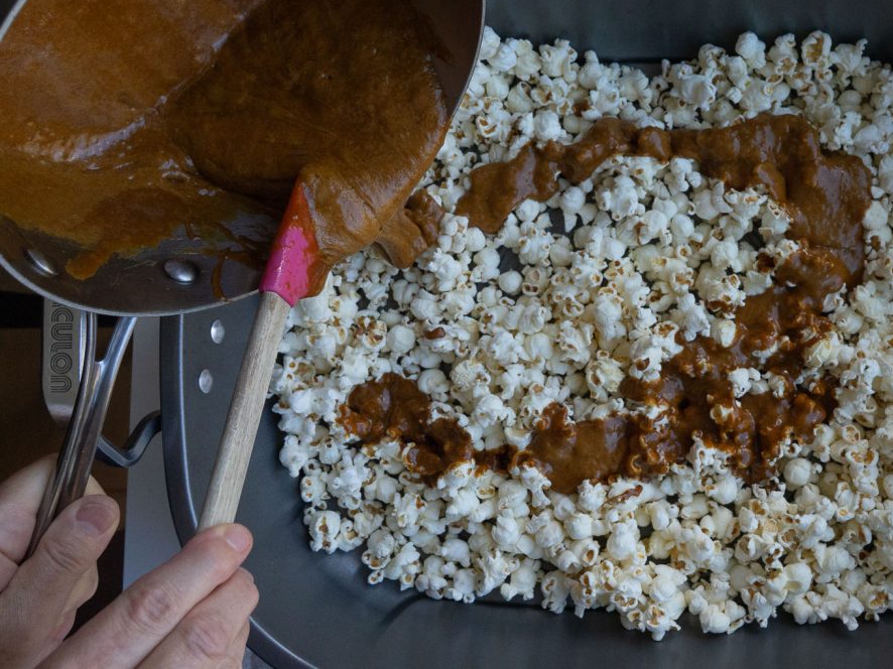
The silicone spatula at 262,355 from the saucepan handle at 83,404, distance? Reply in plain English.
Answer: I'd say 98 mm.
